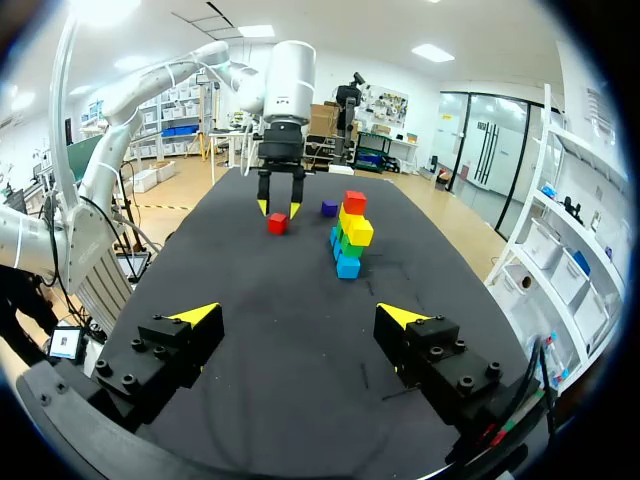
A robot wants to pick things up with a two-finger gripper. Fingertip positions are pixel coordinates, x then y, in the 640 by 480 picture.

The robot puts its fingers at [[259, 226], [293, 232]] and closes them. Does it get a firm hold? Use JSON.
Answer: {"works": true}

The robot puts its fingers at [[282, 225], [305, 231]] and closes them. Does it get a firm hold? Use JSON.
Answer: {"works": false, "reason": "finger_hits_object"}

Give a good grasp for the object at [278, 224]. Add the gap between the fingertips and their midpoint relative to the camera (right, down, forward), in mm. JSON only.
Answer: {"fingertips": [[266, 224], [289, 229]], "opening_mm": 52, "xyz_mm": [-60, -14, 440]}

